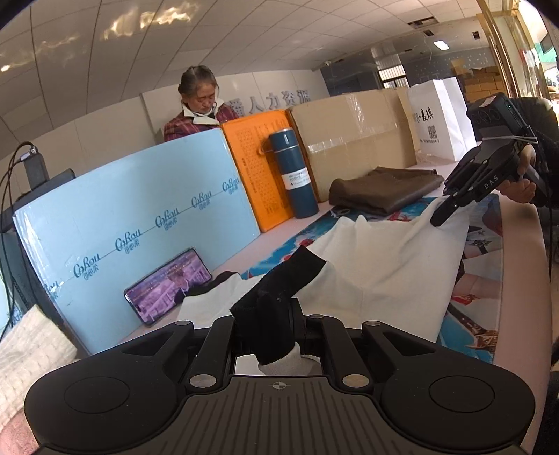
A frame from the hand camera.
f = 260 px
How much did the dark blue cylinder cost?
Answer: Can't tell from the photo.
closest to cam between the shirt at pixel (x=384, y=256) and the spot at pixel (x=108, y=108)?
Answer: the shirt at pixel (x=384, y=256)
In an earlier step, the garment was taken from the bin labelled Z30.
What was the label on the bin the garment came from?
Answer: Z30
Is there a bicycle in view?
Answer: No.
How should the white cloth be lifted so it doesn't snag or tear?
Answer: Pinch an edge and lift slowly.
